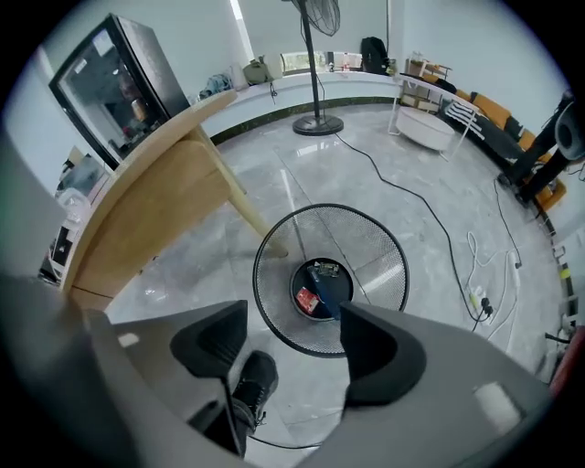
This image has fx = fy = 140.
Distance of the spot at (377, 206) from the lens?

Looks like 53.0 centimetres.

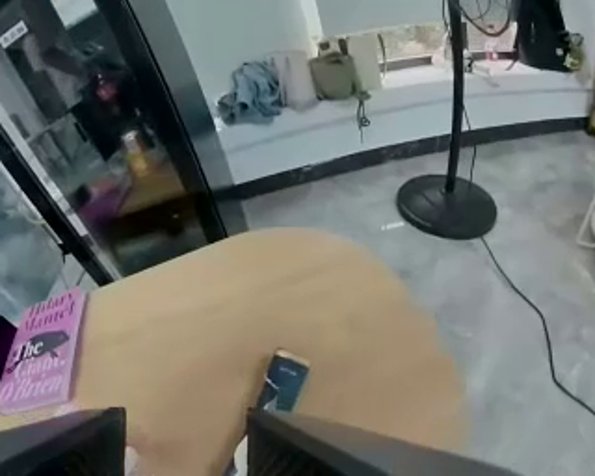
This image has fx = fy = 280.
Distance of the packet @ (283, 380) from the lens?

Looks like 28.0 centimetres.

